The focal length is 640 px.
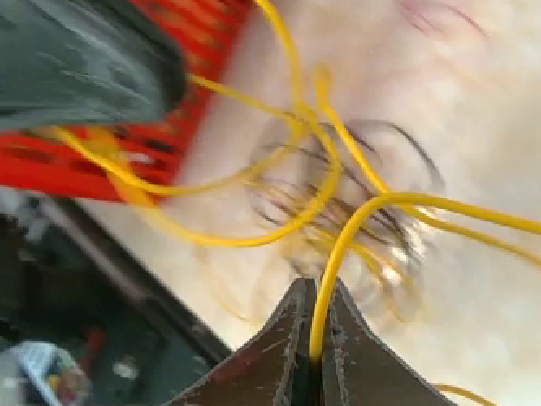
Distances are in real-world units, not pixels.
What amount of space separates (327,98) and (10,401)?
39.8cm

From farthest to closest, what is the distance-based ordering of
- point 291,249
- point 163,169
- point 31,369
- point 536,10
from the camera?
1. point 31,369
2. point 163,169
3. point 291,249
4. point 536,10

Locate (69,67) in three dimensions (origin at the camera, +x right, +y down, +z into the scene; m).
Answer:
(-0.039, -0.027, 0.130)

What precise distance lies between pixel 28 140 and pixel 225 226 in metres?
0.153

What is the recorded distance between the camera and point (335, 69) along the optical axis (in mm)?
469

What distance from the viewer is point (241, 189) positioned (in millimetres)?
496

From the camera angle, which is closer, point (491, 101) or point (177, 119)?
point (491, 101)

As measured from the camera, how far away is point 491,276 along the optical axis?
36.3 cm

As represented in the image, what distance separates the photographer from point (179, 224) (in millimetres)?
525

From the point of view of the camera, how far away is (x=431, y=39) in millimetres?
426

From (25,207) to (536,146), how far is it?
19.23 inches

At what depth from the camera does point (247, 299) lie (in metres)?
0.467

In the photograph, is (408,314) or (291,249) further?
(291,249)

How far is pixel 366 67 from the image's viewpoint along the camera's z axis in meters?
0.453

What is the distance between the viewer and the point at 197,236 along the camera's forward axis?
50.3cm

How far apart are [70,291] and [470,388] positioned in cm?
32.0

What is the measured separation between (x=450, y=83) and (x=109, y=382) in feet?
1.140

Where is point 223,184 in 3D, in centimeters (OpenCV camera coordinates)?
(-3.6, -1.5, 50.5)

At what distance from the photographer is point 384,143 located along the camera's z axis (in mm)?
429

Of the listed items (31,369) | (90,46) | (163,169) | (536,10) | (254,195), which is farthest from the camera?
(31,369)

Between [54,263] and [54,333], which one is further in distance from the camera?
[54,263]

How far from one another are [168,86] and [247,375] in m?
0.066

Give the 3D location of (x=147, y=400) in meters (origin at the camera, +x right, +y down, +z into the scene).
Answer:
(-0.093, 0.150, 0.495)
